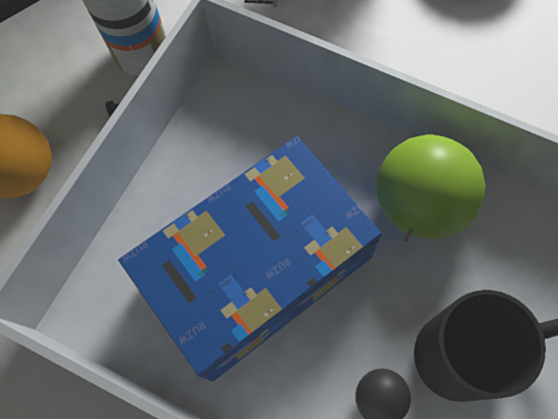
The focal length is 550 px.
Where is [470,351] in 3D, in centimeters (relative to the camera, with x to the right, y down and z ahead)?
(14.7, 10.9, 41.5)

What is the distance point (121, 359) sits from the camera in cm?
43.0

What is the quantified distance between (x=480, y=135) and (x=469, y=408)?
0.212m

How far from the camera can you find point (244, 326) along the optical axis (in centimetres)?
36.9

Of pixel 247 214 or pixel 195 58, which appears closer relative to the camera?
pixel 247 214

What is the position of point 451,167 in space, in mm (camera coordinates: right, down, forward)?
(122, -30, 386)

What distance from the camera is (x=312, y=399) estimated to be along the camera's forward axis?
1.355 ft

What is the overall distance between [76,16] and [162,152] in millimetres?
178

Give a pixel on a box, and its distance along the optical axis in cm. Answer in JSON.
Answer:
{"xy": [250, 258], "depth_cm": 38.6}

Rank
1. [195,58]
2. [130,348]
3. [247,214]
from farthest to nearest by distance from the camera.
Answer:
[195,58] → [130,348] → [247,214]

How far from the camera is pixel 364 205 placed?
466mm

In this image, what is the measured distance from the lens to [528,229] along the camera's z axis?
0.452m

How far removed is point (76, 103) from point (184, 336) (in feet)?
0.863

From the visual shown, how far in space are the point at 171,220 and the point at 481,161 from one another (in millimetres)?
270

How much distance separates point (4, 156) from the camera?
17.10 inches

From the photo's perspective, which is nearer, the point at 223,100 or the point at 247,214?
the point at 247,214

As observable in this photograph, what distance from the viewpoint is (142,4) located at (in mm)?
448

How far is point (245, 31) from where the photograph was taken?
1.546 ft

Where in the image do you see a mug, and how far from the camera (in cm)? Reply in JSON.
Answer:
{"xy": [484, 347], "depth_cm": 41.6}

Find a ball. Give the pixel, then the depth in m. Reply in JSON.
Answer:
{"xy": [383, 397], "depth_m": 0.374}
